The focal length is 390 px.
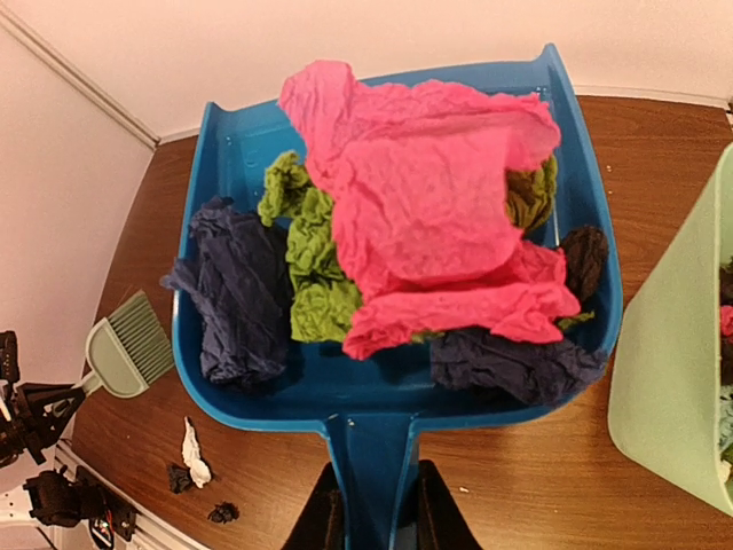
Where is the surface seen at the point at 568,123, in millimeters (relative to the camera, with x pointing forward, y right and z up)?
(93, 54, 41)

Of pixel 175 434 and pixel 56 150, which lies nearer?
pixel 175 434

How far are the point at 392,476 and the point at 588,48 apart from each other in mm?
570

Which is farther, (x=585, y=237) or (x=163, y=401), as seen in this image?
(x=163, y=401)

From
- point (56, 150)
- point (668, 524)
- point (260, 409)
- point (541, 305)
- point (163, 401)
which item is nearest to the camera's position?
point (541, 305)

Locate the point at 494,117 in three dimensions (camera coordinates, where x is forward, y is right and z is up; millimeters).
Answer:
(70, 24, 31)

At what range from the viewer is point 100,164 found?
69.6 centimetres

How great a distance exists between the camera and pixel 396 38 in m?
0.488

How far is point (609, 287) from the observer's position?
7.4 centimetres

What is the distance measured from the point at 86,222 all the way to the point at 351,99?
847mm

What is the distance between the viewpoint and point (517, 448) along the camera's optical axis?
13.91 inches

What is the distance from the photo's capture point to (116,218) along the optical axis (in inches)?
29.34

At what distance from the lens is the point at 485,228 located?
6.7cm

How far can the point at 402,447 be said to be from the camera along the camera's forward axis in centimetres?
7.8

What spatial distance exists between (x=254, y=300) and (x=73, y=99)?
0.883 m

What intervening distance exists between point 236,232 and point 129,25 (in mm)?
685

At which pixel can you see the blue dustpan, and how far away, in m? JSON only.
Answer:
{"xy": [389, 395], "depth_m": 0.100}

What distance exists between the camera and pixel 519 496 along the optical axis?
0.334 metres
